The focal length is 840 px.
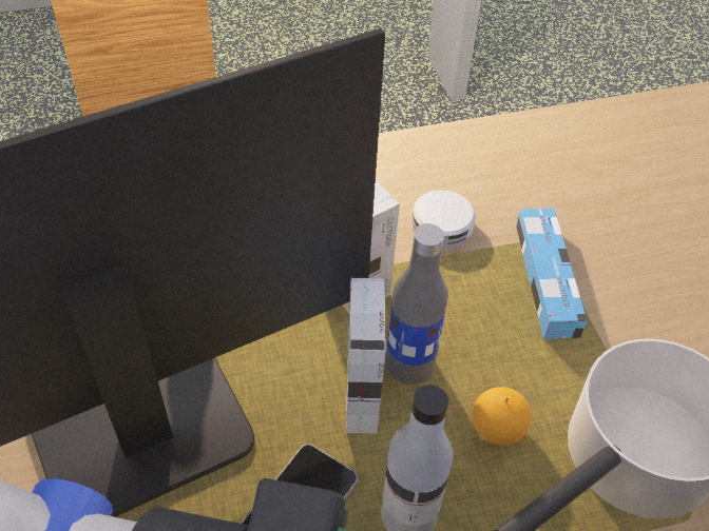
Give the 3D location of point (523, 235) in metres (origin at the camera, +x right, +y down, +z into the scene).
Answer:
(0.227, -0.040, 1.124)

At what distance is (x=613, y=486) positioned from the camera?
0.877 m

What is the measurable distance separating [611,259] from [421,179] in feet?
0.950

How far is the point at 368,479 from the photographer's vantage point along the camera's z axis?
35.91 inches

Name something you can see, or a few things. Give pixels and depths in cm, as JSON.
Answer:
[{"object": "can", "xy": [446, 216], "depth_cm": 112.6}, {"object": "monitor", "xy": [97, 215], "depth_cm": 68.3}, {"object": "box", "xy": [550, 274], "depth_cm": 106.2}]

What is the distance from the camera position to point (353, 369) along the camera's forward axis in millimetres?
848

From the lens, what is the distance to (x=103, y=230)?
27.47 inches

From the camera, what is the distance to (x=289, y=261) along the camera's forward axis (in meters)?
0.853

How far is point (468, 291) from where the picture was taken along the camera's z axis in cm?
108.8

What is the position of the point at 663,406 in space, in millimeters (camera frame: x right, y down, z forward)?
(360, 164, 980)

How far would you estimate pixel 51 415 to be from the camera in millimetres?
835

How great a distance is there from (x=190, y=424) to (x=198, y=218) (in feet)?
0.975

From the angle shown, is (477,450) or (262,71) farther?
(477,450)

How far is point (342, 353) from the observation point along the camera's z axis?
1019mm

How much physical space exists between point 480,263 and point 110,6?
127.7cm

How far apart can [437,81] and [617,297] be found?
1755mm

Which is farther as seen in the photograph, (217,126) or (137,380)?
(137,380)
